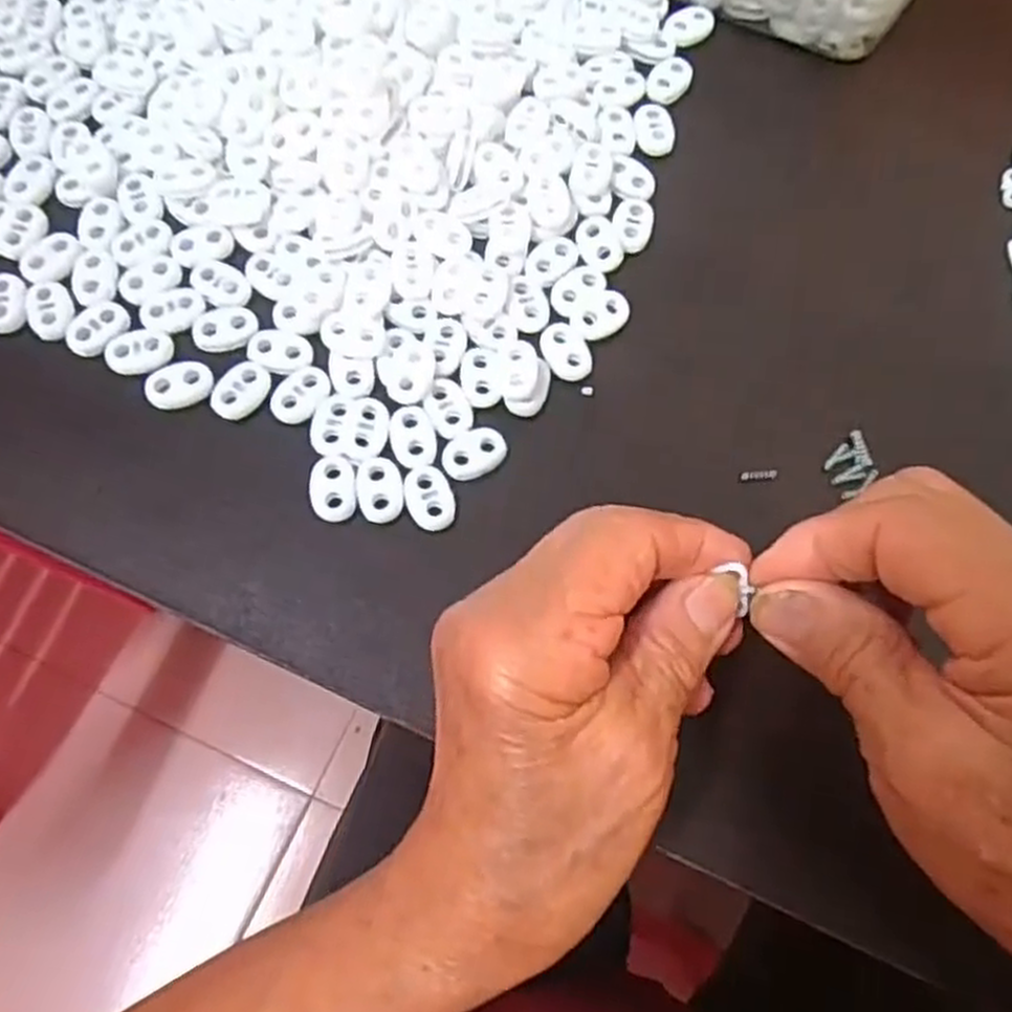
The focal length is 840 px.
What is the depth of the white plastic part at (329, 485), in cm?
27.7
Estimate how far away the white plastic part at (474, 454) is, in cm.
28.7
